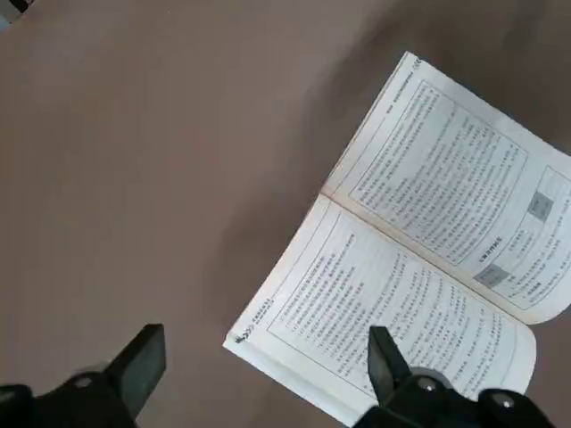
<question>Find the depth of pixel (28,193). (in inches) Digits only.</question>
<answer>11.9</answer>
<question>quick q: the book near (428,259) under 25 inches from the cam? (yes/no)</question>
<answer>yes</answer>
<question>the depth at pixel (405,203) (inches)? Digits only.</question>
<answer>12.2</answer>
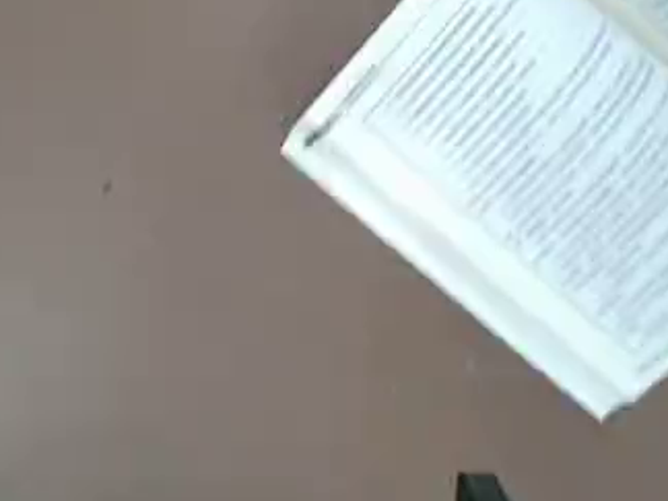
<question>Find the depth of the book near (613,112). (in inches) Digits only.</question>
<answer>16.2</answer>
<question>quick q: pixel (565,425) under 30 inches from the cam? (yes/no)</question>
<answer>yes</answer>
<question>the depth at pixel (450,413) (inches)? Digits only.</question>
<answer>18.2</answer>
